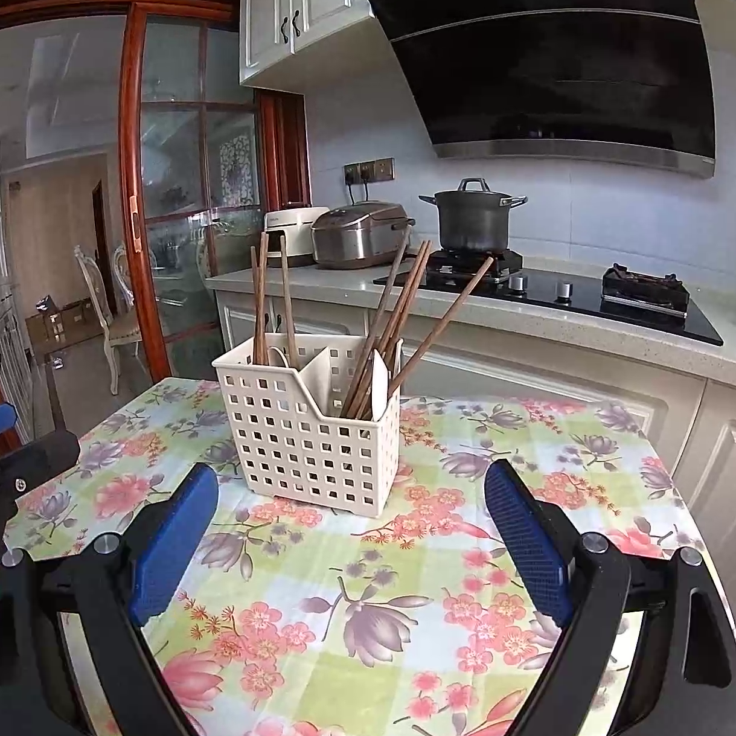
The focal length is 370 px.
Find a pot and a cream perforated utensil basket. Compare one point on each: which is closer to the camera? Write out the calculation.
Pot: pixel (472, 220), depth ~ 83.2 cm
Cream perforated utensil basket: pixel (305, 454), depth ~ 31.5 cm
Depths: 31.5 < 83.2
Closer: cream perforated utensil basket
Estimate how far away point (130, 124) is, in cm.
99.3
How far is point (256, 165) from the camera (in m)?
1.540
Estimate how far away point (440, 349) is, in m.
0.778
